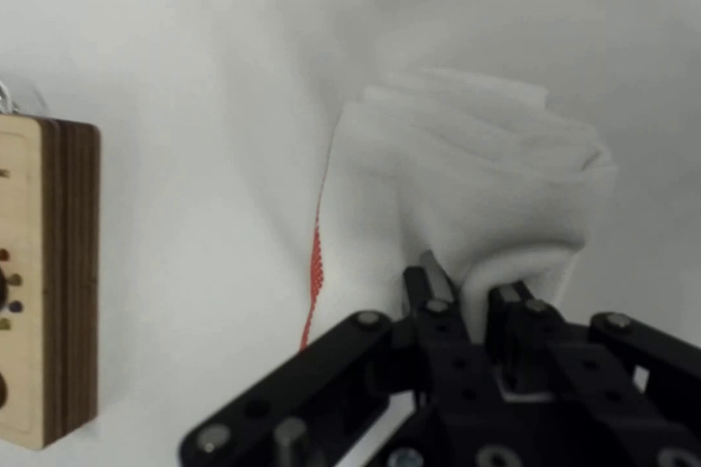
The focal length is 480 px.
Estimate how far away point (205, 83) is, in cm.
20.6
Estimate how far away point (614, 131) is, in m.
0.166
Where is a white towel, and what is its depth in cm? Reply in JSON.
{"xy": [469, 176], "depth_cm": 14.9}
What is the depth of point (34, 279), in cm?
21.3
